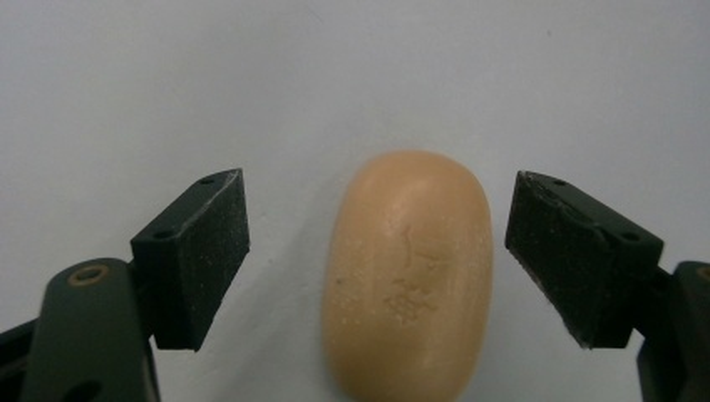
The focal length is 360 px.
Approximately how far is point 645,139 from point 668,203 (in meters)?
0.03

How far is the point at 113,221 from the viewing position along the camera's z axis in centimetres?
15.0

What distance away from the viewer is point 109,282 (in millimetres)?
67

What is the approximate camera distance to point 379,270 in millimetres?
123

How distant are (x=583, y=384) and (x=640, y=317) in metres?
0.09

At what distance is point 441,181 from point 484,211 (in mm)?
19

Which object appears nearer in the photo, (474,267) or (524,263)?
(524,263)

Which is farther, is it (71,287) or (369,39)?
(369,39)

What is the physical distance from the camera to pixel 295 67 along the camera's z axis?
6.48 inches

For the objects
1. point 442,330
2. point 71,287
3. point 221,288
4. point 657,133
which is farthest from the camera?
point 657,133

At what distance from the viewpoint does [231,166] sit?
0.15 metres

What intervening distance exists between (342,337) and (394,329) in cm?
1.8

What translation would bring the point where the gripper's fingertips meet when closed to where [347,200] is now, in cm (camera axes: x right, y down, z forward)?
(-0.8, 0.4, 2.9)

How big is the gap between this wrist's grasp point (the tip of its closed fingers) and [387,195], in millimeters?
24

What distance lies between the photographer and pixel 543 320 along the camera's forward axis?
0.476 ft

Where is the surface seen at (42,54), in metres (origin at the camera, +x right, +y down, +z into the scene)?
(-0.141, -0.066, 0.163)

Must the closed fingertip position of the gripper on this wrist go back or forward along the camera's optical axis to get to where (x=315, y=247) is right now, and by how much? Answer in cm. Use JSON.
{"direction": "forward", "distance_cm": 4.2}

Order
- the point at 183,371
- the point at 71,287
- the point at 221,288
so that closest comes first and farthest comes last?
the point at 71,287
the point at 221,288
the point at 183,371

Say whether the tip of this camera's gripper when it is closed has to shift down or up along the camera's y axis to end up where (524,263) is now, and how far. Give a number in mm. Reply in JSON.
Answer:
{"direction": "down", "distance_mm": 22}

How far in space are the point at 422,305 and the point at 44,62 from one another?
7.63 inches

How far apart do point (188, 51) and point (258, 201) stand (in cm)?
7.9

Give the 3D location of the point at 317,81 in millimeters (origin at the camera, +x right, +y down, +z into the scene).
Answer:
(-17, -54, 163)

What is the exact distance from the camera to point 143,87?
16.1cm

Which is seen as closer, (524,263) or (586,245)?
(586,245)

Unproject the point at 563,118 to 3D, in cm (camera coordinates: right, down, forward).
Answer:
(9.3, -3.7, 16.2)

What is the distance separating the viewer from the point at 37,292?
144 millimetres

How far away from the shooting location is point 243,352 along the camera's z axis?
141mm
